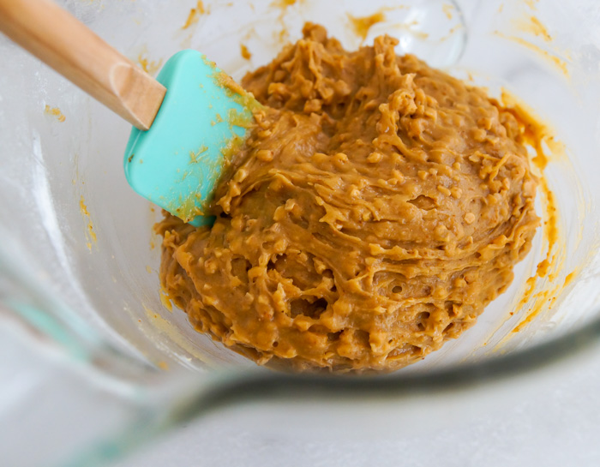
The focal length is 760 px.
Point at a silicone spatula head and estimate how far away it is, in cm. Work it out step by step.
Pixel: (189, 137)
Opposite edges: (165, 209), (213, 63)
Span in pixels = √((213 - 165)² + (209 - 63)²) = 154 px
Real span ≈ 5.6 cm
Distance from the camera = focal length · real span / span in pixels = 760 · 5.6 / 154 = 27.6 cm
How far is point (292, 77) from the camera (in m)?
0.32
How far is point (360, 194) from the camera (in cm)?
27.3
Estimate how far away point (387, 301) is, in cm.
27.0
